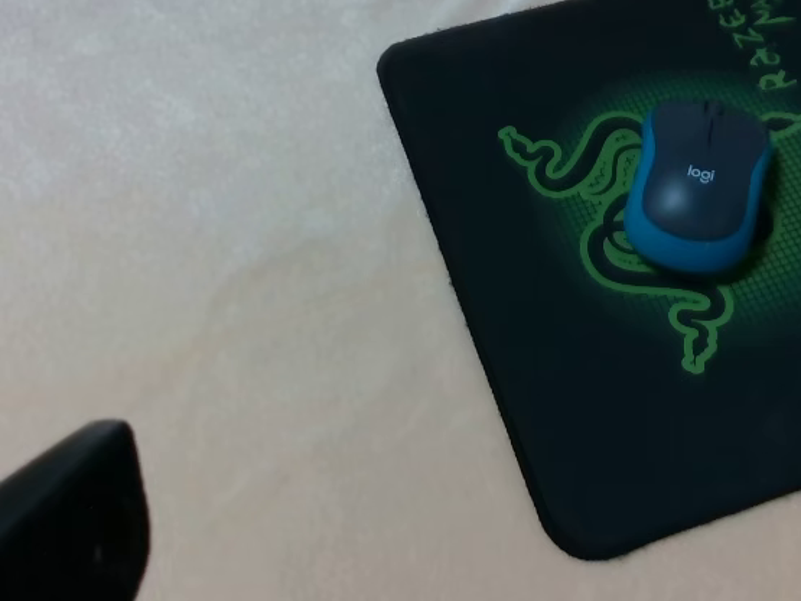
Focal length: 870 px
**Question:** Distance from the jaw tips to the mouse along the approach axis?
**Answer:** About 0.245 metres

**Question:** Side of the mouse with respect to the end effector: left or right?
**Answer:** Right

